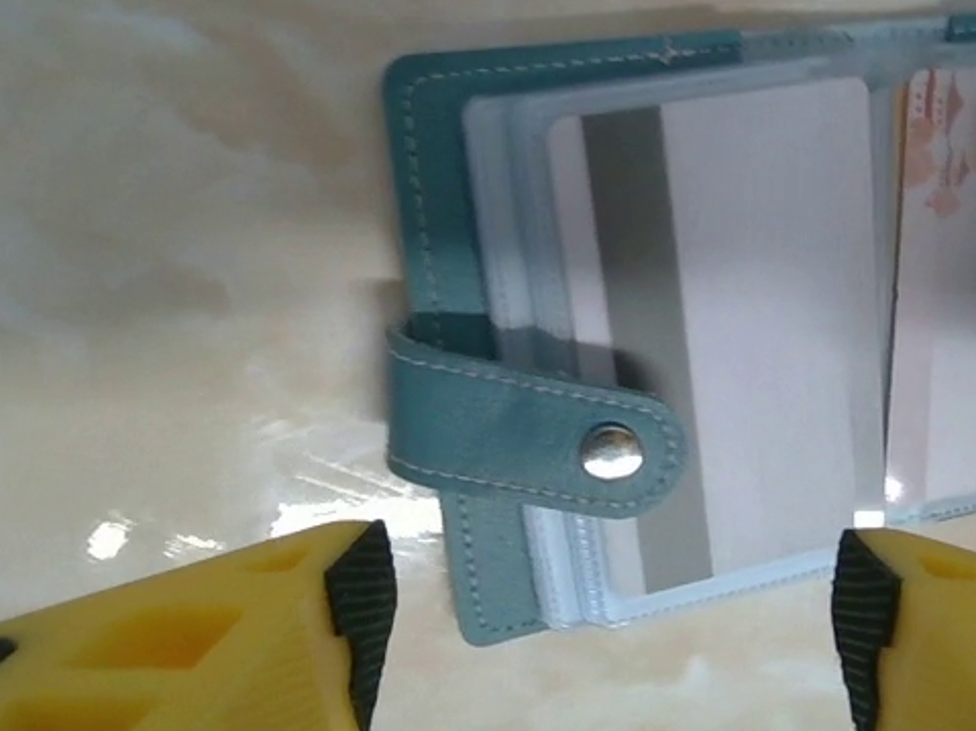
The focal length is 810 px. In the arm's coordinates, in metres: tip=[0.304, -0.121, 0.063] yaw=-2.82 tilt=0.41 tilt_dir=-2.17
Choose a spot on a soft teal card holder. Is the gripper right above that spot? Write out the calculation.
Soft teal card holder: pixel (488, 432)
Where the gripper would land: (539, 441)
Error right in the image ≈ -0.008 m
Error up in the image ≈ 0.002 m
Image right, in the arm's axes = (cos(yaw), sin(yaw)) = (cos(-2.82), sin(-2.82)) = (-0.949, -0.316)
Image up, in the arm's axes = (-sin(yaw), cos(yaw)) = (0.316, -0.949)
Move = error right * image right + error up * image up = -0.008 * (-0.949, -0.316) + 0.002 * (0.316, -0.949) = (0.008, 0.001) m
Goal = tip + move = (0.304, -0.121) + (0.008, 0.001) = (0.312, -0.120) m
Distance to move = sqrt(0.008^2 + 0.001^2) = 0.008 m
Lined up (within 0.02 m)? 0.008 < 0.02, so yes
